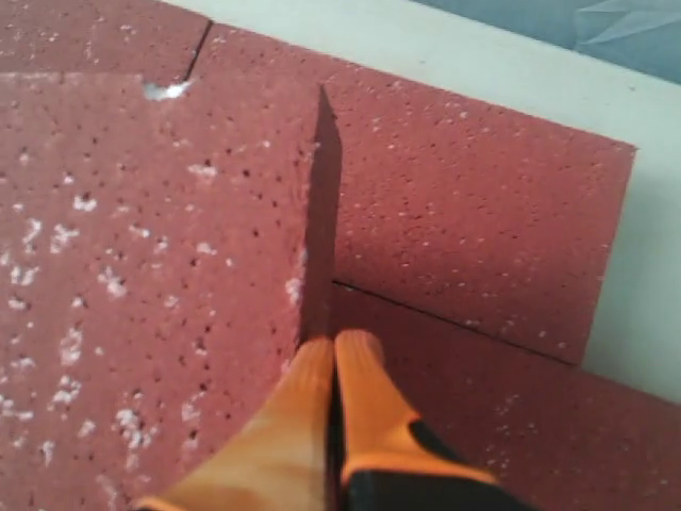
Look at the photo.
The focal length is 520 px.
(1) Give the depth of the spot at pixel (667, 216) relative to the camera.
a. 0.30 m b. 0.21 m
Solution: a
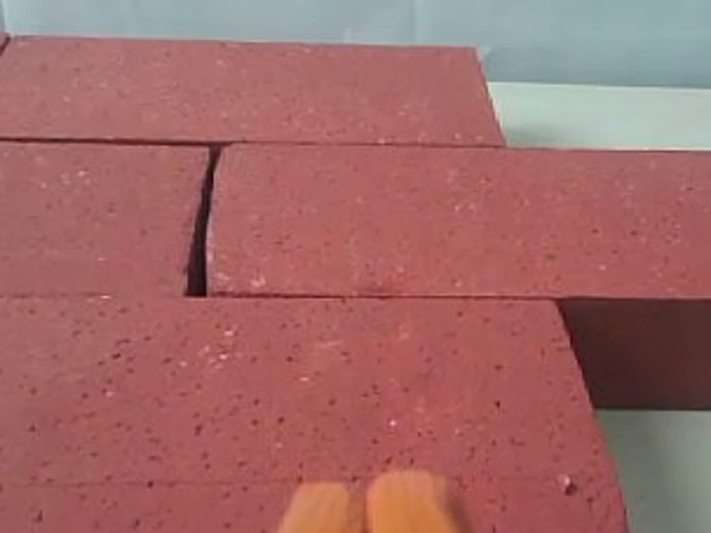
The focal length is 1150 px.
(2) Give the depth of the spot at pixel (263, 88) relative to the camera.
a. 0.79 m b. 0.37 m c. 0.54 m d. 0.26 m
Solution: c
